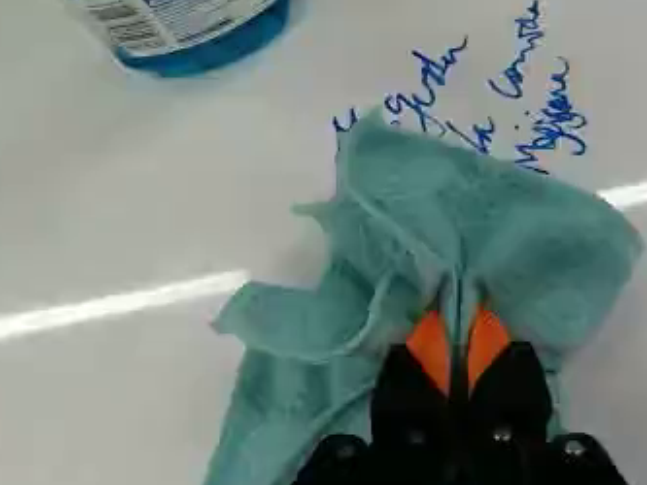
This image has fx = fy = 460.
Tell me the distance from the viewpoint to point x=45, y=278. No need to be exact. 12 inches
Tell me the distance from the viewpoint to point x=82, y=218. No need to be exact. 12 inches
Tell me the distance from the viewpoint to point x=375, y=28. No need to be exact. 11 inches
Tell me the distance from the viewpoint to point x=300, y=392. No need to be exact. 7 inches
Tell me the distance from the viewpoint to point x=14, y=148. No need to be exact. 14 inches
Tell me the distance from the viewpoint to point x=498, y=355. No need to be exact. 5 inches
